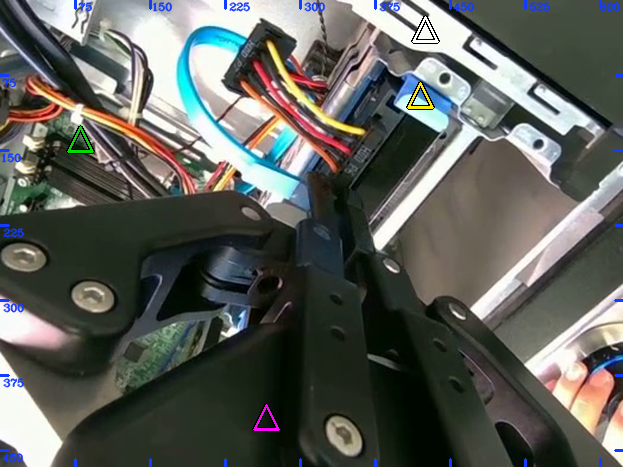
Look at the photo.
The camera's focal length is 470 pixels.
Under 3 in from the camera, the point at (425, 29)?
no
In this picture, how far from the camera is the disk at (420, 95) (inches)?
Close to 5.4 in.
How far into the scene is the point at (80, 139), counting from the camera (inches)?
Somewhere near 12.1 in.
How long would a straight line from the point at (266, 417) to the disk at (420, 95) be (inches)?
Straight line: 4.0 in.
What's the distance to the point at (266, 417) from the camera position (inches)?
That's 2.8 in.
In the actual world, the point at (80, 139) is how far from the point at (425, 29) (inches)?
It comes to 10.3 in.
